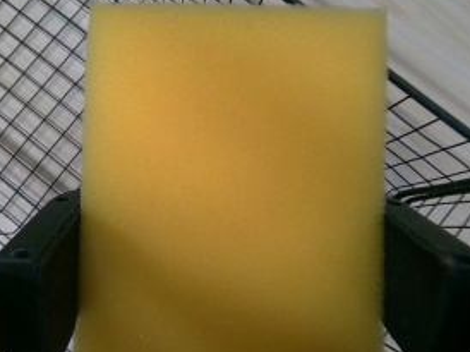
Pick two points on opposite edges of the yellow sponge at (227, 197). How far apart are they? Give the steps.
Actual size ≈ 6.6 cm
Edge pixels: (84, 196), (384, 200)
Size in pixels = √((384 - 84)² + (200 - 196)²) = 300 px
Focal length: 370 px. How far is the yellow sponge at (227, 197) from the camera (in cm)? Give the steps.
Distance = focal length · actual size / size in pixels = 370 · 6.6 / 300 = 8.1 cm
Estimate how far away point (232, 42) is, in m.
0.080
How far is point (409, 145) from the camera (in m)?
0.202
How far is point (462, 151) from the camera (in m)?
0.201
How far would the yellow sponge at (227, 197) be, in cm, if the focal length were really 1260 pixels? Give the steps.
Distance = focal length · actual size / size in pixels = 1260 · 6.6 / 300 = 27.7 cm
